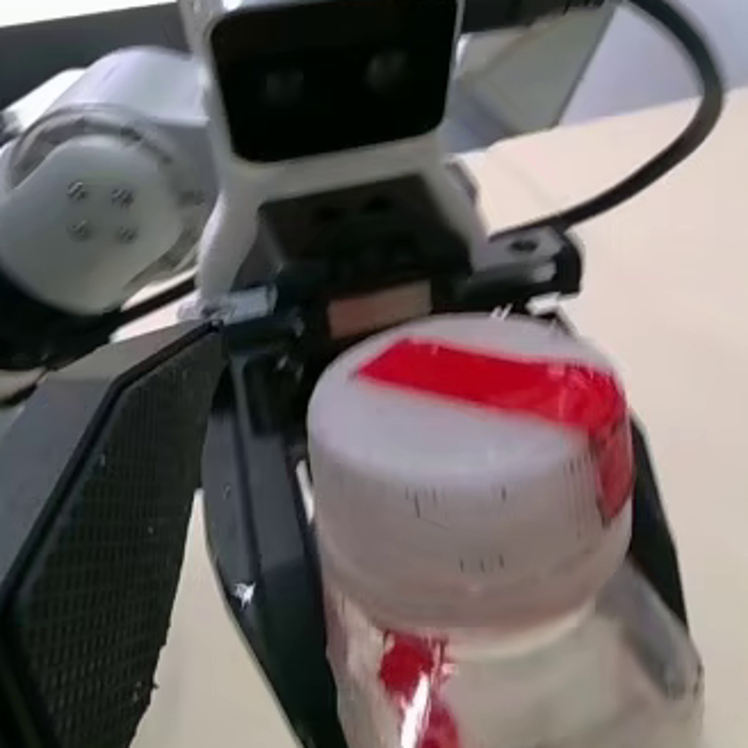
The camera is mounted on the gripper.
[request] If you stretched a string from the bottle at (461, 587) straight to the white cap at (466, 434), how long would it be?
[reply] 1.6cm
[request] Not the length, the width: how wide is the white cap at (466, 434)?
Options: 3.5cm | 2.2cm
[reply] 3.5cm
